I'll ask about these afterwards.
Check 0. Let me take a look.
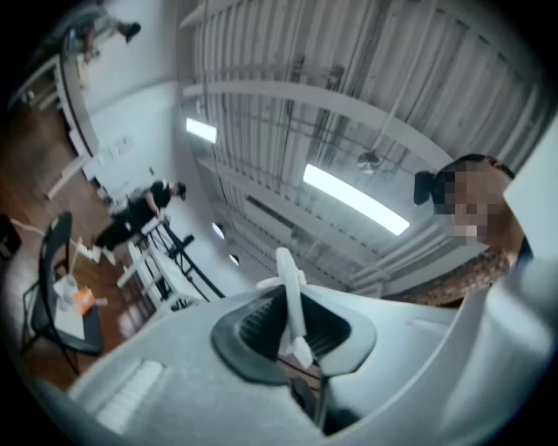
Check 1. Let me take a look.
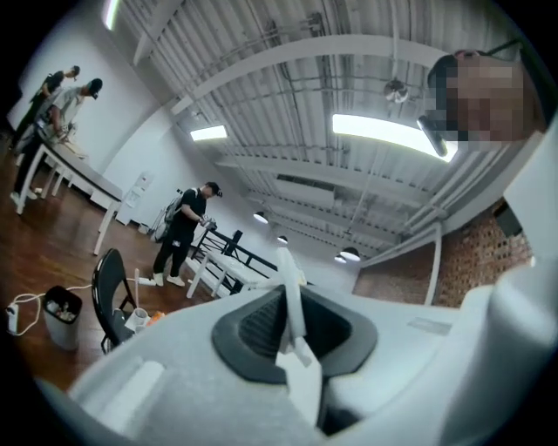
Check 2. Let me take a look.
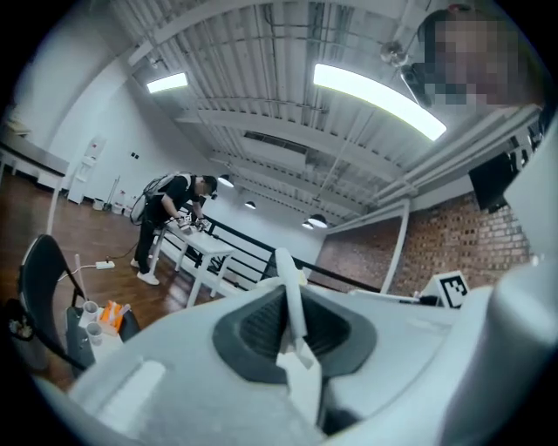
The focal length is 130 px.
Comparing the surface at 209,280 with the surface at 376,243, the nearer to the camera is the surface at 209,280.
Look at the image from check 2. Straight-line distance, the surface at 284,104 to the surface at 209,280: 2.73 meters.
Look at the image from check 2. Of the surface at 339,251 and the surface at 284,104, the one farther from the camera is the surface at 339,251.
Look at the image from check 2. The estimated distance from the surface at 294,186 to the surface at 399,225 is 2.54 meters.
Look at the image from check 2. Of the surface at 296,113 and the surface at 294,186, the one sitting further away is the surface at 294,186.
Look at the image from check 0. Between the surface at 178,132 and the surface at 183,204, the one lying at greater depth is the surface at 183,204.
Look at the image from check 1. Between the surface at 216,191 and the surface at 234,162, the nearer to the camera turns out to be the surface at 216,191.
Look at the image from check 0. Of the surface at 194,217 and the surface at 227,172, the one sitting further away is the surface at 194,217.
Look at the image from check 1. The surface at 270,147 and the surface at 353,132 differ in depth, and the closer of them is the surface at 353,132.
